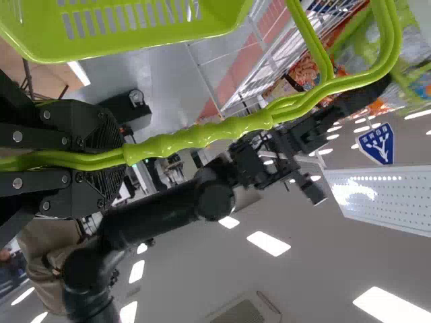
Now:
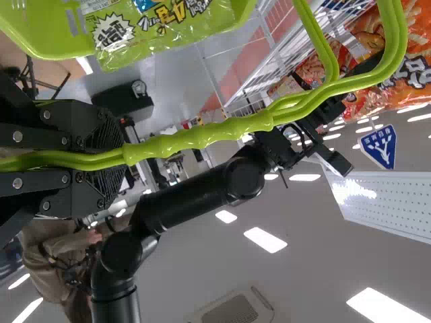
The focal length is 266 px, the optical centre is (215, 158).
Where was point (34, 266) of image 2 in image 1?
[38, 278]
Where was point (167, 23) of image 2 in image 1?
moved
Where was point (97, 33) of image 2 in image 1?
moved
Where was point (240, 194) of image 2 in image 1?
moved
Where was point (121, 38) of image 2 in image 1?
moved
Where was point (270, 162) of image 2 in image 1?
moved
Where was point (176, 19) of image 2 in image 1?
moved
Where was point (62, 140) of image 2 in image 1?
on the gripper
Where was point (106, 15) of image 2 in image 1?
moved
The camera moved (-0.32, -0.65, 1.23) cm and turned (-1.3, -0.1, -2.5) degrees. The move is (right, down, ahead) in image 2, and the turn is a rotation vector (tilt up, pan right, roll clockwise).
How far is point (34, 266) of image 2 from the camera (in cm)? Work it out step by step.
Match in image 1: (38, 278)
Lens distortion: small
Without the rotation = (38, 278) rotated by (1.3, 0.1, 2.5) degrees = (35, 263)
Shift in y = 263 − 266 = -3 px, too small to triangulate
Depth by eye ≈ 159.9 cm
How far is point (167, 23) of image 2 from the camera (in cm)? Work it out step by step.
Match in image 1: it moved, so can't triangulate
Depth by eye ≈ 31.3 cm
